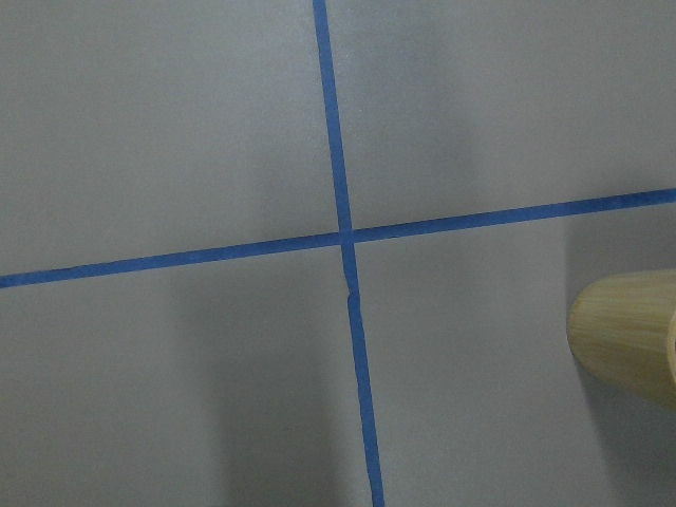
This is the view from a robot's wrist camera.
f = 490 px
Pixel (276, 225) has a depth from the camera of 380 millimeters.
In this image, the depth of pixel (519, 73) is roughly 373 millimeters.
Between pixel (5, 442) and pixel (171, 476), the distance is 139 millimeters.
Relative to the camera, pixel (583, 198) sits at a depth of 364 millimeters.
